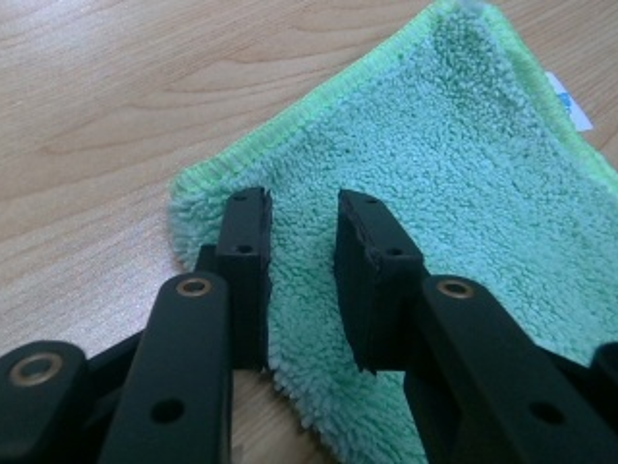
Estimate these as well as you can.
Operator: I wonder if the spot at pixel (51, 277) is further away from the camera than the spot at pixel (188, 327). (Y/N)
Robot: Y.
Operator: Find the depth of the spot at pixel (611, 298). Report lengths in mm. Leave out the unit.
Robot: 114
Operator: Of the spot at pixel (462, 200) and the spot at pixel (240, 236), which has the smaller depth?
Robot: spot at pixel (240, 236)
